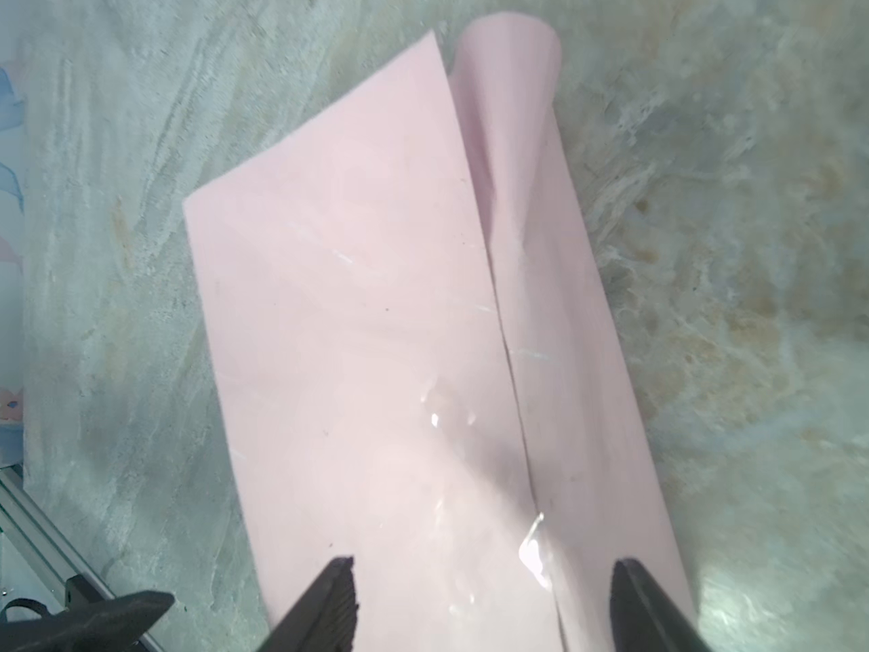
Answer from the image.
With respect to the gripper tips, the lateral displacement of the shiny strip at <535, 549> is 0.014 m to the right.
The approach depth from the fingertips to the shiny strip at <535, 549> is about 0.015 m.
